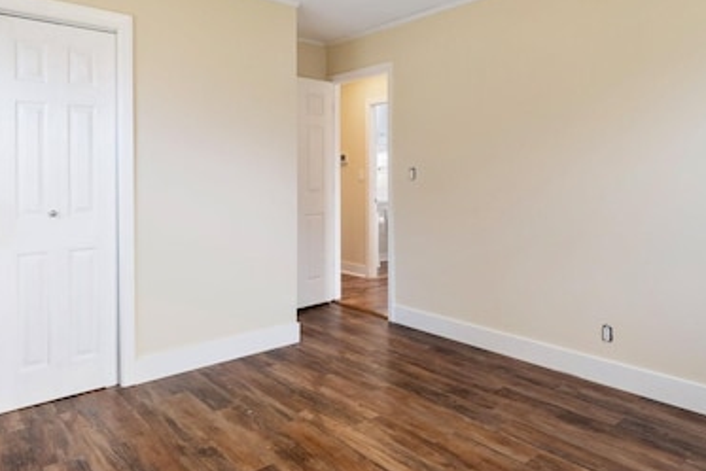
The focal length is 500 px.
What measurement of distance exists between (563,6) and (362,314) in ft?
10.0

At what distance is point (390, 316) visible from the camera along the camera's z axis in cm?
454

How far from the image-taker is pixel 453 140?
3.91m

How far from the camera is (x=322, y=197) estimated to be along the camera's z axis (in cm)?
500

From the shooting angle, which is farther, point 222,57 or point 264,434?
point 222,57

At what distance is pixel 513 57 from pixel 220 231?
2426 millimetres

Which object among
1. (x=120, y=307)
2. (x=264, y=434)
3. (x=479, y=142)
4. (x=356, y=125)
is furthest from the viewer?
(x=356, y=125)

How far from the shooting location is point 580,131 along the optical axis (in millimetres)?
3171

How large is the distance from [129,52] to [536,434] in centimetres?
314

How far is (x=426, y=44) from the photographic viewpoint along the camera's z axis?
4012mm

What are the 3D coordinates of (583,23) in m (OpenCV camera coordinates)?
(1.48, -1.36, 3.07)

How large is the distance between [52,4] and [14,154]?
2.84 ft

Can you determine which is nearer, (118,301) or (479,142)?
(118,301)

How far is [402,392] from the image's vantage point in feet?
10.2

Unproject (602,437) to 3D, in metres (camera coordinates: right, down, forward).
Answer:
(1.24, 0.99, 2.60)

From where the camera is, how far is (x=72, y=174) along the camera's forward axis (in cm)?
290

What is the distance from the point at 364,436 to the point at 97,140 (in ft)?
7.42

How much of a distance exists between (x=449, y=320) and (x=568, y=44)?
2.23 meters

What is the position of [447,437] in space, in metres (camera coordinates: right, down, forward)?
(0.47, 0.99, 2.60)

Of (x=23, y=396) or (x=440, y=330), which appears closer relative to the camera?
(x=23, y=396)

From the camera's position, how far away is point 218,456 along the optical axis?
243cm

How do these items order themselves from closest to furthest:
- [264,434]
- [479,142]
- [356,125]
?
[264,434]
[479,142]
[356,125]

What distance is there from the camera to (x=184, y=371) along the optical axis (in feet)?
11.1
